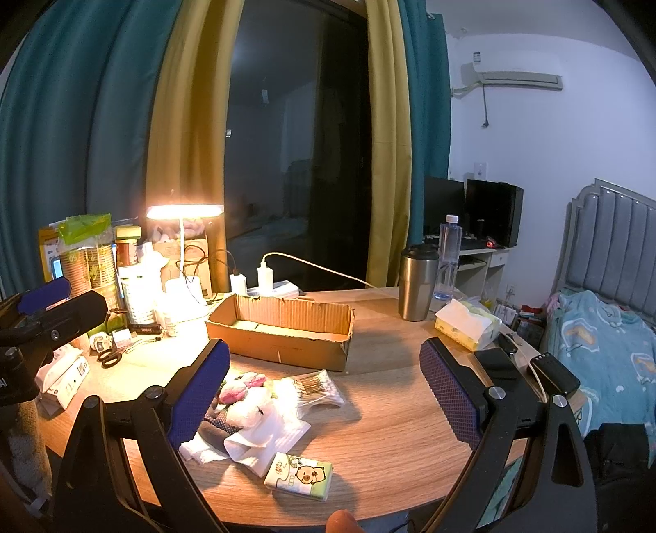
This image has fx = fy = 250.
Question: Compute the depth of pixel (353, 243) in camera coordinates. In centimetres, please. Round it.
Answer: 126

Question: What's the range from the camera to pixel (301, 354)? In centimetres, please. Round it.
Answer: 39

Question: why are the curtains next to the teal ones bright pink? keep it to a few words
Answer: they're not pink, they're yellow

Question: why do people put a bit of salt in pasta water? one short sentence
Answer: it seasons the pasta as it cooks.

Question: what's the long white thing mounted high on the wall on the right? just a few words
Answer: an air conditioner

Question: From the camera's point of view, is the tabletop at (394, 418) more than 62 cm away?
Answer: no

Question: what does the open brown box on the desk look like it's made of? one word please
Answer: cardboard

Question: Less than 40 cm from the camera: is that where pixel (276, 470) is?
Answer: yes

